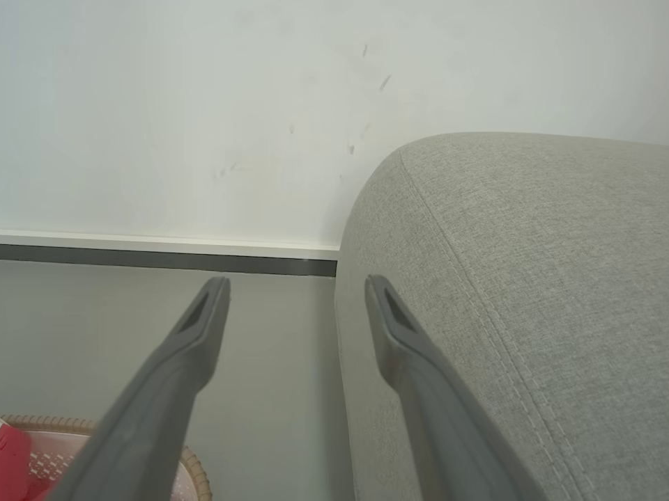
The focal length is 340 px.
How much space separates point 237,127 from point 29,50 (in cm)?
27.9

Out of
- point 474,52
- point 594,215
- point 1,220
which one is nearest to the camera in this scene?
point 594,215

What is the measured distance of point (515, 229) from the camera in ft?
0.695

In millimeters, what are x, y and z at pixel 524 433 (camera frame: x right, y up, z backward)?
(77, -75, -133)

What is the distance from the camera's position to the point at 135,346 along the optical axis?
47.2 cm

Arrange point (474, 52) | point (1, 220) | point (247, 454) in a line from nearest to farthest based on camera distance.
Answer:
1. point (247, 454)
2. point (474, 52)
3. point (1, 220)

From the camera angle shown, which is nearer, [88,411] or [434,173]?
[434,173]

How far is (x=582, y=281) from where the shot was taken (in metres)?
0.173

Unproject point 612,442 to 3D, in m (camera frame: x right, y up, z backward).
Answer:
(0.102, -0.070, -0.118)

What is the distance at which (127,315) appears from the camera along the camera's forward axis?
0.512 metres

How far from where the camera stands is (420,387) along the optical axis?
0.234ft

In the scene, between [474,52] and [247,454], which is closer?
[247,454]

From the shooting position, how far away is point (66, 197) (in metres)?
0.516

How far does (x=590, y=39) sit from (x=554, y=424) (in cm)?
52.5

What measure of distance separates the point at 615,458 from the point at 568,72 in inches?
20.50

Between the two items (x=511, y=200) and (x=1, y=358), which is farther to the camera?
(x=1, y=358)

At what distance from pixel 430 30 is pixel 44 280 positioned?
0.710 meters

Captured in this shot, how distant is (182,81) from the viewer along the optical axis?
441 millimetres

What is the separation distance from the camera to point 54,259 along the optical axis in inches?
22.28

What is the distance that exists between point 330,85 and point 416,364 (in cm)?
45.8

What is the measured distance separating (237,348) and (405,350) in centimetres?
47.0

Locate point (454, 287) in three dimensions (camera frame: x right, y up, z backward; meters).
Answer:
(0.070, -0.022, -0.201)

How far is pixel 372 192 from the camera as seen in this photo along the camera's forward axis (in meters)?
0.343
